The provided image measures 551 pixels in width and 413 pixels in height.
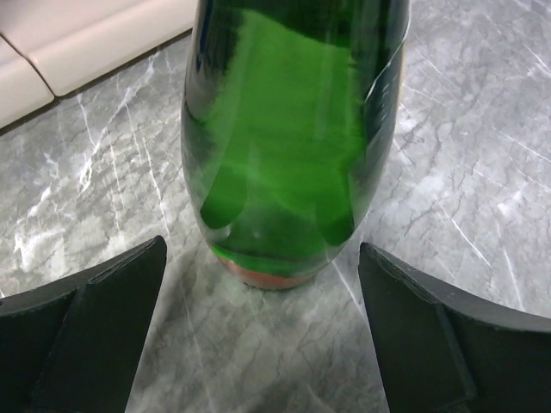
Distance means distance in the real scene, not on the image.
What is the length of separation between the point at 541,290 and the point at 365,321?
0.323 feet

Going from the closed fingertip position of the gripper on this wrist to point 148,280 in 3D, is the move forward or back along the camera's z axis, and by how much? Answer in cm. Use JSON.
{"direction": "back", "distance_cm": 1.9}

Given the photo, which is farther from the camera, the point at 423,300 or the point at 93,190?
the point at 93,190

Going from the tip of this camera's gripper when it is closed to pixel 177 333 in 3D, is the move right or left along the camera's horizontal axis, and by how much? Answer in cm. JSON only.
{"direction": "left", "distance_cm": 3.8}

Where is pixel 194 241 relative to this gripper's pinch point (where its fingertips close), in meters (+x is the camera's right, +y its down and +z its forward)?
(-0.036, -0.001, 0.025)

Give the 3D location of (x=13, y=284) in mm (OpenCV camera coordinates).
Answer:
(-124, 36, 158)

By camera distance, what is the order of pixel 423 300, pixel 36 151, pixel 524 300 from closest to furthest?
1. pixel 423 300
2. pixel 524 300
3. pixel 36 151

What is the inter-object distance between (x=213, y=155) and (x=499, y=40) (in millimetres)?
303

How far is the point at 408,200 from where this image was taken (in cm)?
19.6

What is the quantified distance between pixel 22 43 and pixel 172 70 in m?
0.086

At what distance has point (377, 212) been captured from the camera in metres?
0.190

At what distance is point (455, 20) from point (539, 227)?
0.196 metres

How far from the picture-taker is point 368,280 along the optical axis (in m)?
0.134

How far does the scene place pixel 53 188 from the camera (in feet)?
0.601

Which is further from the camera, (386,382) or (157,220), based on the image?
(157,220)

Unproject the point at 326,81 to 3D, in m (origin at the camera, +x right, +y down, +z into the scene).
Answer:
(0.011, -0.027, 0.070)

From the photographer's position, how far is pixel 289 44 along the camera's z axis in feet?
0.216

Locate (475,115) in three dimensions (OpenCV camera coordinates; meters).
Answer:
(0.140, -0.065, 0.233)

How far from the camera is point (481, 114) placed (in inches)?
9.18

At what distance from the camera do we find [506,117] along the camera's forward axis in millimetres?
234

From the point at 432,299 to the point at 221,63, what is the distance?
7.6 cm

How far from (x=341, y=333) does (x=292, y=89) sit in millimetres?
124

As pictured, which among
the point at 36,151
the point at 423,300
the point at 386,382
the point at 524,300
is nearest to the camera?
the point at 423,300

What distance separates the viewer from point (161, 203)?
184 mm

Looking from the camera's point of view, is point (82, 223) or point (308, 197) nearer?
point (308, 197)

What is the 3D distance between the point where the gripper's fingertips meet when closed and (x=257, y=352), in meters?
0.047

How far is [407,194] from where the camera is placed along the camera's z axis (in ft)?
0.648
